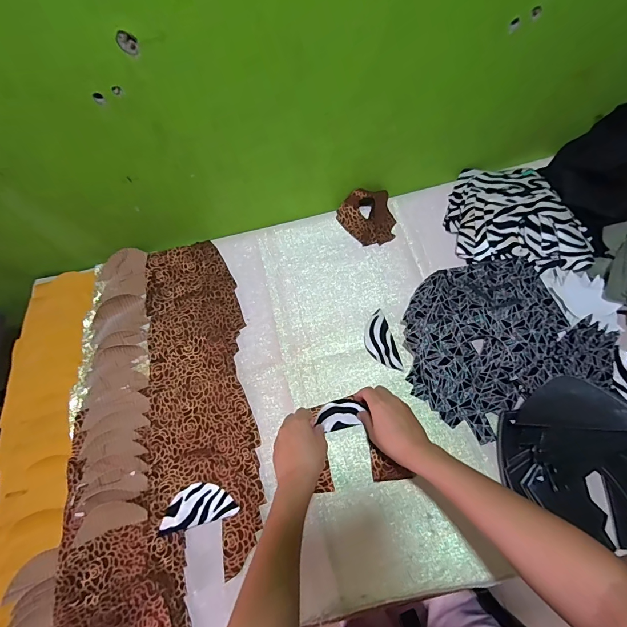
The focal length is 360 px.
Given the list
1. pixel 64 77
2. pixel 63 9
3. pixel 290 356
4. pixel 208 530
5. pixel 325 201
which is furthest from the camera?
pixel 325 201

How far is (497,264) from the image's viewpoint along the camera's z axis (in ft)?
1.956

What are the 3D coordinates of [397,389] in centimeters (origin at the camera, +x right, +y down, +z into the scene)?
(12.7, 11.4, 55.0)

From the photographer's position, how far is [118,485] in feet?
1.699

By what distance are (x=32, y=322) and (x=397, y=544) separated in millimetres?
677

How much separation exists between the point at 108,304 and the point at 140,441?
0.238 meters

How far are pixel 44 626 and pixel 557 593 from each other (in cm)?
58.6

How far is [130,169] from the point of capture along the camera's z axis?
0.528 m

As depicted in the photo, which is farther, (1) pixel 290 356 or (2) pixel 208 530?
(1) pixel 290 356

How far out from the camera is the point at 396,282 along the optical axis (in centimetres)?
62.0

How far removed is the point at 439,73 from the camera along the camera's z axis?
0.549 m

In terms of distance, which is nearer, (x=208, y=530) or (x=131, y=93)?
(x=131, y=93)

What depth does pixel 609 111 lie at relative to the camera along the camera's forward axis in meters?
0.627

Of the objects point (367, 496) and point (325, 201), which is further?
point (325, 201)

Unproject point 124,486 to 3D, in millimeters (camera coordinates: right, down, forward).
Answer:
(-268, 245, 516)

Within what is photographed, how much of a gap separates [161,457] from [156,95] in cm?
48.5

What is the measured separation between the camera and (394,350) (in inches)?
22.53

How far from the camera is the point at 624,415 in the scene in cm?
44.7

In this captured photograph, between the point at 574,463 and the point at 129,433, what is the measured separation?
2.026ft

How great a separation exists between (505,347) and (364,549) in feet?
1.129

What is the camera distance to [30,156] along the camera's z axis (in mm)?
481

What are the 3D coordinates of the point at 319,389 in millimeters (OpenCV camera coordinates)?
(9, 117, 564)

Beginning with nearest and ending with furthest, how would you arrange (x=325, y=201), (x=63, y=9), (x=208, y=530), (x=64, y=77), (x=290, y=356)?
(x=63, y=9) < (x=64, y=77) < (x=208, y=530) < (x=290, y=356) < (x=325, y=201)
